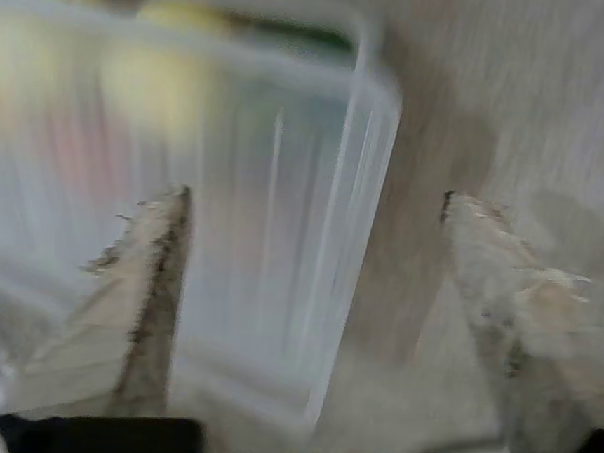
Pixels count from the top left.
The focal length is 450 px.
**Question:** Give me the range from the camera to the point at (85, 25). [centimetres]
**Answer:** 26.4

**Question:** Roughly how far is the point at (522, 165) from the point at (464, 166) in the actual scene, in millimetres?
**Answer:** 26

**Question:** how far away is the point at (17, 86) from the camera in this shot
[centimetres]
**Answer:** 31.2

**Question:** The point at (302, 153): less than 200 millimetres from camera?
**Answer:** no

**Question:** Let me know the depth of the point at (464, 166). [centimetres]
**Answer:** 22.4

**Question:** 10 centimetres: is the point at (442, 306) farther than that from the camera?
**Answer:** yes

